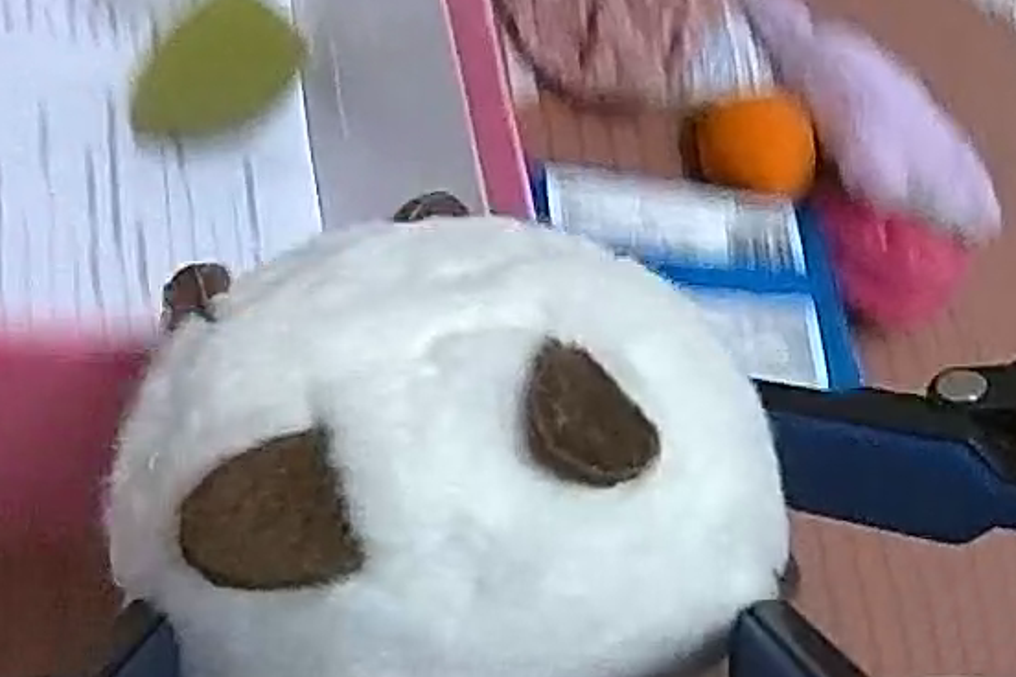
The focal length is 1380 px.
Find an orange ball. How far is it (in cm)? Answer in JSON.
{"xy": [757, 144], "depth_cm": 44.1}
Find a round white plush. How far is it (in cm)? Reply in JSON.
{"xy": [440, 499], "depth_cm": 14.4}
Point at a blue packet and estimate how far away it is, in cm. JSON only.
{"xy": [698, 241], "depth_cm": 42.2}
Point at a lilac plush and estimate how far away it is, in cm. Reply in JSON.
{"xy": [882, 113], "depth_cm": 44.0}
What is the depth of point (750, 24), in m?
0.488
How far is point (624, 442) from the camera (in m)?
0.149
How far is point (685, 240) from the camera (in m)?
0.421
